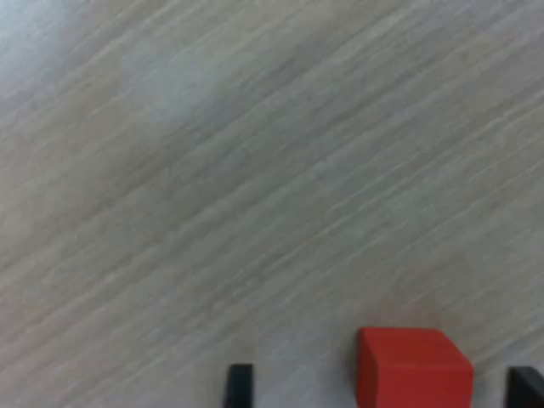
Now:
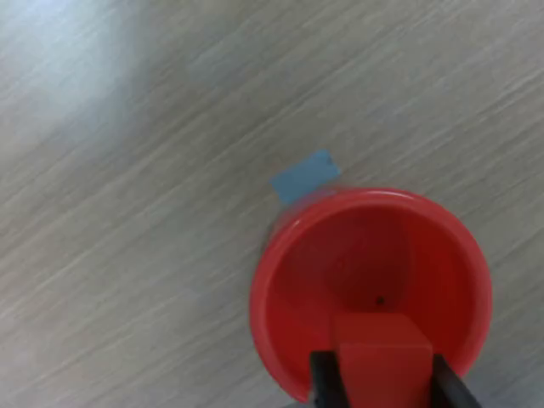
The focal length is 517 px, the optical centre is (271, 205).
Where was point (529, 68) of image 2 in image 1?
out of view
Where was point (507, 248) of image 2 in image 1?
out of view
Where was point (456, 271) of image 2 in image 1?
out of view
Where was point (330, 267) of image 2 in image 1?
out of view
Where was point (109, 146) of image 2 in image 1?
out of view
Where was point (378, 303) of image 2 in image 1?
out of view
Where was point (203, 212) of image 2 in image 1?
out of view
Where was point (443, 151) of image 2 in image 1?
out of view
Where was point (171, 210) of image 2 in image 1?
out of view
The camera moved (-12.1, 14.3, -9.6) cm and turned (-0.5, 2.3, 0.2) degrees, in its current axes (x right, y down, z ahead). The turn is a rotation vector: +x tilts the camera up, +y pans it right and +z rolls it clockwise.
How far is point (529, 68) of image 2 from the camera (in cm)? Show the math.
Same point in image 1: out of view, so can't triangulate
Estimated depth ≈ 26.6 cm
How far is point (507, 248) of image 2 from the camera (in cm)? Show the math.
Same point in image 1: out of view, so can't triangulate
Estimated depth ≈ 28.1 cm
